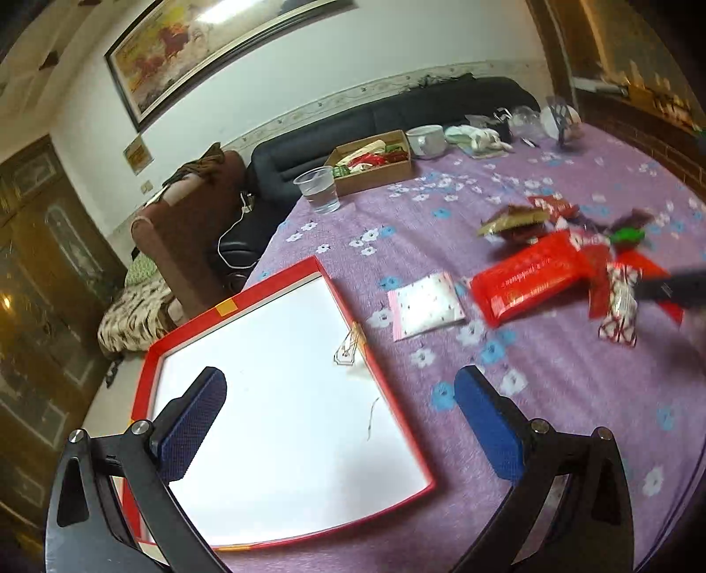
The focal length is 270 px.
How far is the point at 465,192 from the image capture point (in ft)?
1.17

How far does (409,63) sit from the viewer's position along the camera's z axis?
1.19m

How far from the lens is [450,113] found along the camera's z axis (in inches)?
46.15

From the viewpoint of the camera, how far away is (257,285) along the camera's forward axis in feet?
1.00

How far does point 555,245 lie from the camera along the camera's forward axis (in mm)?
179

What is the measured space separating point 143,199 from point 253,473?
8.867 feet

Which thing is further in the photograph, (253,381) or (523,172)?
(523,172)

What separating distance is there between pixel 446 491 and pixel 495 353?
10.6 cm

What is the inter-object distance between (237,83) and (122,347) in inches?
85.33

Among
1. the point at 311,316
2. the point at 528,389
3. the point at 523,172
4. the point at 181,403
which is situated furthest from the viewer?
the point at 523,172

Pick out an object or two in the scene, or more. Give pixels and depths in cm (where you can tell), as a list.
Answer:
- clear plastic cup (318, 190)
- white dotted packet (426, 305): 22.0 cm
- brown armchair (190, 225): 117.8 cm
- dark sofa (397, 119): 125.0 cm
- red-rimmed white tray (287, 414): 19.4 cm
- white mug (426, 140): 48.1 cm

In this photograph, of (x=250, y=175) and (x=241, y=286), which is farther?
(x=250, y=175)

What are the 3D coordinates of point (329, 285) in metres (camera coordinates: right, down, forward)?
(-0.010, -0.004, 0.274)

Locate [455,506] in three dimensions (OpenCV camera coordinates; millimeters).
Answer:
(67, 125, 108)

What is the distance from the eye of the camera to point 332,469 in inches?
5.92

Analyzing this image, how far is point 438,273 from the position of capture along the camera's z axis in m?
0.26

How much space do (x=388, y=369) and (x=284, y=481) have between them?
11.7 cm

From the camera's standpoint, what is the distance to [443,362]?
19.0 centimetres
